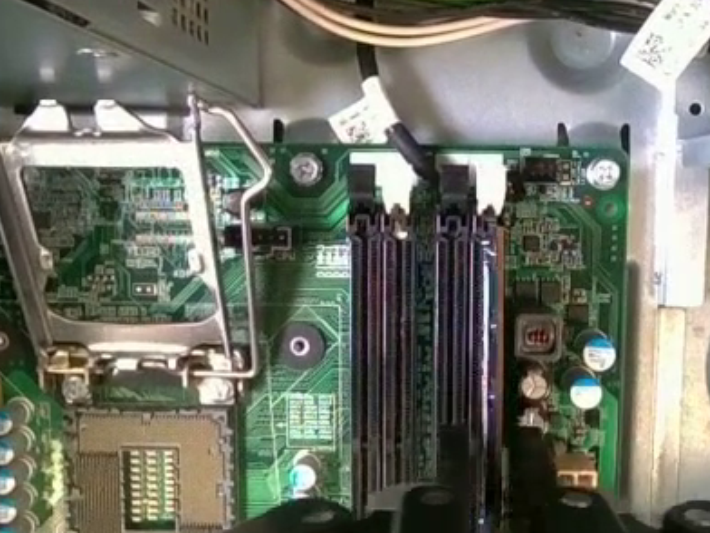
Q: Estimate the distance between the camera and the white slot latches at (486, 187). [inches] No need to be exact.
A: 6 inches
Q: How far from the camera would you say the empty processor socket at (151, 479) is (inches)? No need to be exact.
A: 7 inches
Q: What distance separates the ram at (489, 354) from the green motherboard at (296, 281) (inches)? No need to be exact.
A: 2 inches
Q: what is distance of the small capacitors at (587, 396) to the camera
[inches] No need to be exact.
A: 7 inches
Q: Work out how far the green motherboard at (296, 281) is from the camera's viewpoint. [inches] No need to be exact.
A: 7 inches
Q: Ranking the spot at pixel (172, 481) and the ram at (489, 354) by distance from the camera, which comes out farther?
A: the spot at pixel (172, 481)
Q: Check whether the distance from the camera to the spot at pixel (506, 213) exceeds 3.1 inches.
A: yes
